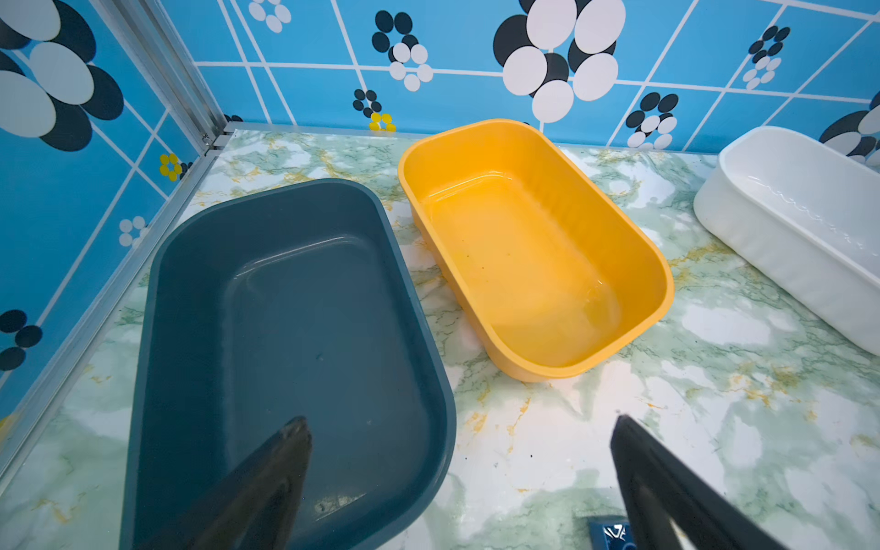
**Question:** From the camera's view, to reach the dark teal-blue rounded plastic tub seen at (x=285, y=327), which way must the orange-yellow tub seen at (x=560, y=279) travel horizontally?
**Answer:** left

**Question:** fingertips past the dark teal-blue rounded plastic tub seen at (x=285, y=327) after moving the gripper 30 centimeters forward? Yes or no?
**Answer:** yes

